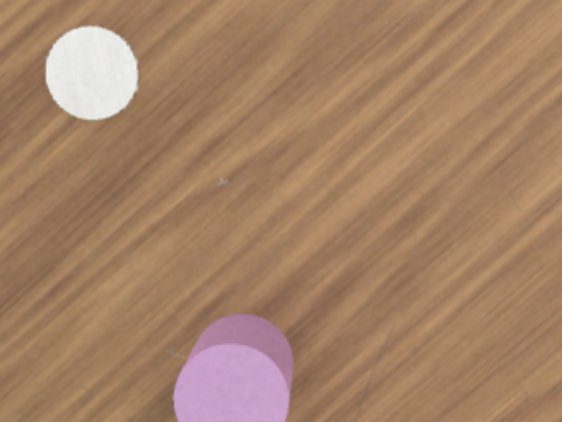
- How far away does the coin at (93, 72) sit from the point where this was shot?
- From the viewpoint of this photo, the coin at (93, 72) is 8.3 inches away.
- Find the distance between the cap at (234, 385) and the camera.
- In camera coordinates, the cap at (234, 385) has a depth of 7.5 inches.
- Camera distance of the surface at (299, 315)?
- The depth of the surface at (299, 315) is 8.5 inches.
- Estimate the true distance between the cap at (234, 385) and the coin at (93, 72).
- distance from the cap at (234, 385) to the coin at (93, 72) is roughly 2.6 inches
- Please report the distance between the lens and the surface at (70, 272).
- The distance between the lens and the surface at (70, 272) is 8.5 inches.
